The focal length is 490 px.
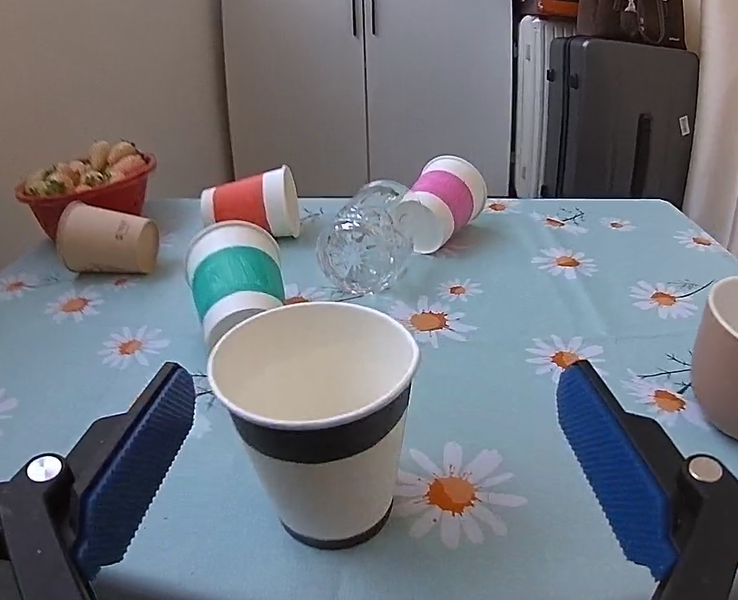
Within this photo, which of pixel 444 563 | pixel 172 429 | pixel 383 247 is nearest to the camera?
pixel 172 429

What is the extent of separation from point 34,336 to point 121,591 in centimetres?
25.1

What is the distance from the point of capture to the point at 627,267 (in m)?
0.411

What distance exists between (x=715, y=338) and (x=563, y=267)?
0.212 m

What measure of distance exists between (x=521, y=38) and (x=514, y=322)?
55.81 inches

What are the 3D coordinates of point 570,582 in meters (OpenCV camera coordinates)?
(0.084, 0.123, 0.172)

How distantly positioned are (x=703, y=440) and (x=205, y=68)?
1.693 meters

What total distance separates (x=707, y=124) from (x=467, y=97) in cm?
81.9

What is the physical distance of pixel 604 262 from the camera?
42.3cm

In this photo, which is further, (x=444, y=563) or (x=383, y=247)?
(x=383, y=247)

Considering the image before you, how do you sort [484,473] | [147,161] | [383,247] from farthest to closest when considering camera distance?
[147,161] > [383,247] > [484,473]

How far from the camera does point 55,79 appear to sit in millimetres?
778

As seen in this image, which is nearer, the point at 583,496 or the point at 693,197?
the point at 583,496

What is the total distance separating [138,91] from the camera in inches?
43.48

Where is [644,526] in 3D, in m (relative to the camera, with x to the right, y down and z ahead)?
(0.048, 0.042, 0.070)

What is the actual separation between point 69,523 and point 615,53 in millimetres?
1282

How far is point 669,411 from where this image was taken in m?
0.251

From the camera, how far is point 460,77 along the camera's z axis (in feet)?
4.951

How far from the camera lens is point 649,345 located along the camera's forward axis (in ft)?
1.016

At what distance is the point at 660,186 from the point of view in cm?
111.8

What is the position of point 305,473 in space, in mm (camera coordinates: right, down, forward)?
(-22, 61, 163)

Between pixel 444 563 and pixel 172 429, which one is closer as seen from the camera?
pixel 172 429

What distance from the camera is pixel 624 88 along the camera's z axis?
1.015m
